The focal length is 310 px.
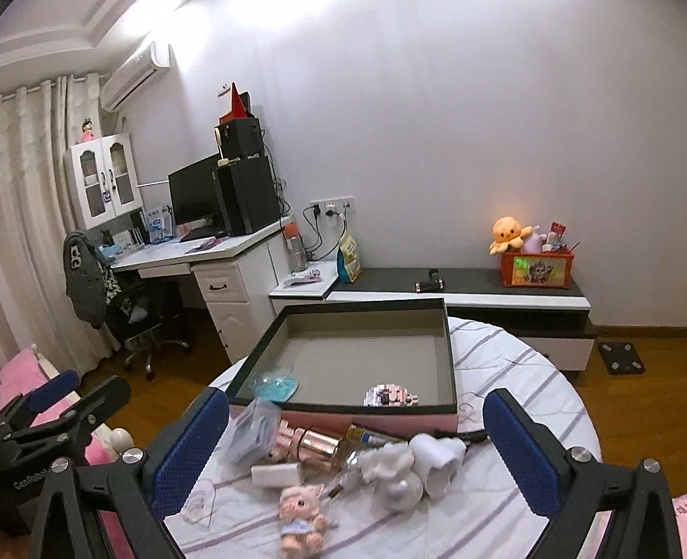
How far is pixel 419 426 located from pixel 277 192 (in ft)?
5.17

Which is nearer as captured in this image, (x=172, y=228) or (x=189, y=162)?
(x=189, y=162)

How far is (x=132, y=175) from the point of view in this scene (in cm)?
199.5

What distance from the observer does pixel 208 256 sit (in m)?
1.29

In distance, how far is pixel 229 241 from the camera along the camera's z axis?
138.1 cm

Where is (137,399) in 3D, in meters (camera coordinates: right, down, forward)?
(-1.296, 0.709, 1.471)

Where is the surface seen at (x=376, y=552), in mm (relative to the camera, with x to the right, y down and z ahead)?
(26, 234, 183)

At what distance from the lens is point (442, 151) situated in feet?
4.18

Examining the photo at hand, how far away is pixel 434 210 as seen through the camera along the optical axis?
1.40 meters

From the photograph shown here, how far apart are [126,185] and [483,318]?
8.744 ft

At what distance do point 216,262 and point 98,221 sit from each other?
143.4 centimetres

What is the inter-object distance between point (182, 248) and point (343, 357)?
1482 millimetres

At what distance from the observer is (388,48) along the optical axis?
1.14 m

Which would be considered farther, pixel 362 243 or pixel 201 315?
pixel 201 315

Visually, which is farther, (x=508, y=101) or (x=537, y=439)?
(x=508, y=101)

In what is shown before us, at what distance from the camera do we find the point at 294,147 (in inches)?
59.63

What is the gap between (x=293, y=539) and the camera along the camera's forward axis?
18.2 centimetres
